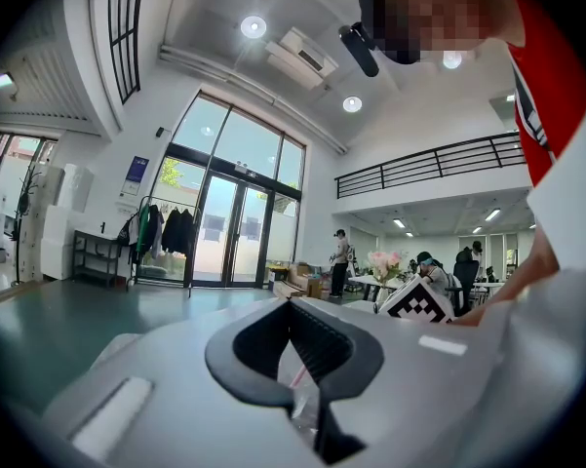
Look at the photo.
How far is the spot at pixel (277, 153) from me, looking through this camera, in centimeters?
377.2 centimeters

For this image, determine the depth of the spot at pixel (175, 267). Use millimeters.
2302 millimeters

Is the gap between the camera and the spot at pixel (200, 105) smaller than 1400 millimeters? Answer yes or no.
no

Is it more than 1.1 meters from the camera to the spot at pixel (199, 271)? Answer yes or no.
yes

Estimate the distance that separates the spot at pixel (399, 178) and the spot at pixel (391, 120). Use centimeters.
203.5 centimeters

